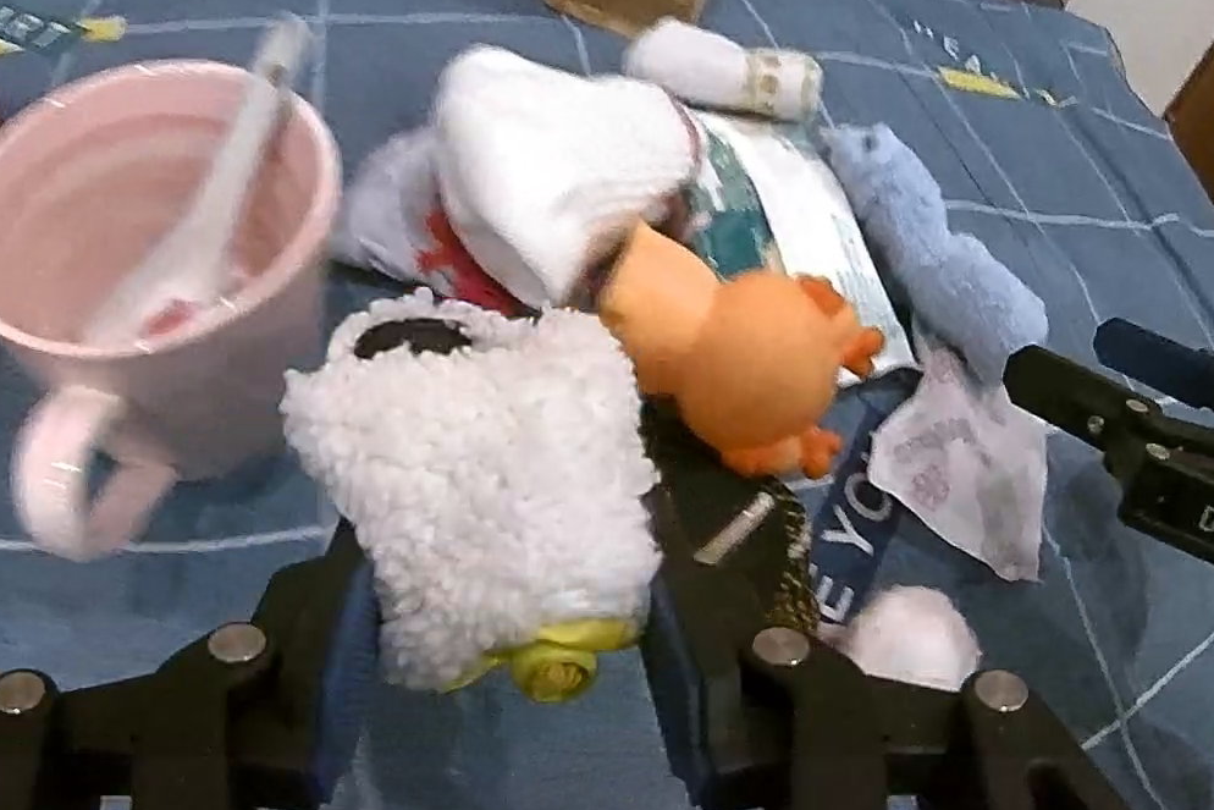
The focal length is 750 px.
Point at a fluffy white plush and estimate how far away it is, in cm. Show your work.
Location: (485, 484)
Edge pixels: (362, 547), (641, 427)
Size in pixels = sqrt((641 - 362)^2 + (547 - 427)^2) = 304 px
Real size ≈ 4.4 cm
Depth = focal length * real size / size in pixels = 750 * 4.4 / 304 = 10.9 cm
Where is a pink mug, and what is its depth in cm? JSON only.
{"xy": [143, 240], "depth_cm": 20.2}
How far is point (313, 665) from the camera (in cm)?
7.4
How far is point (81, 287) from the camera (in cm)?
19.1
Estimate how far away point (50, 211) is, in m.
0.175
